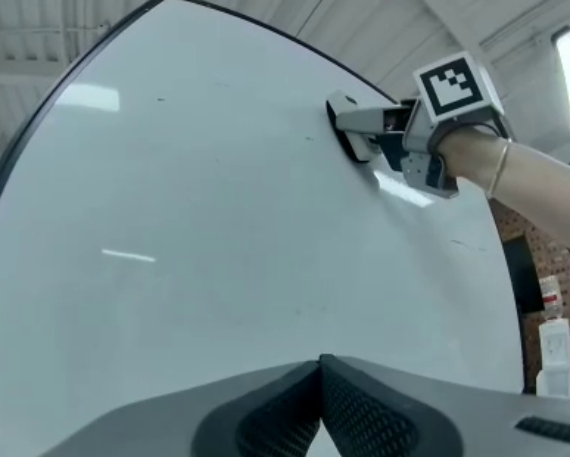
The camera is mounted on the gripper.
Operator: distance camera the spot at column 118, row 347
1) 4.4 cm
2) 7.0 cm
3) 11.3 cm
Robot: 3) 11.3 cm
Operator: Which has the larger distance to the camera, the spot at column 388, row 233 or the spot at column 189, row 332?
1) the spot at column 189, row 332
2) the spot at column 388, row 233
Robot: 2) the spot at column 388, row 233
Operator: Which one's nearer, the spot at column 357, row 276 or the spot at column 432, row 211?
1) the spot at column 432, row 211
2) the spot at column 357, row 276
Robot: 2) the spot at column 357, row 276
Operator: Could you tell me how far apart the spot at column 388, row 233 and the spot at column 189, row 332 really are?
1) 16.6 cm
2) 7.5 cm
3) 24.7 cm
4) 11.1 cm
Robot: 3) 24.7 cm
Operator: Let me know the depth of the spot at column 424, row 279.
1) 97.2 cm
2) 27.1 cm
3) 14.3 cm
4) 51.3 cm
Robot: 2) 27.1 cm
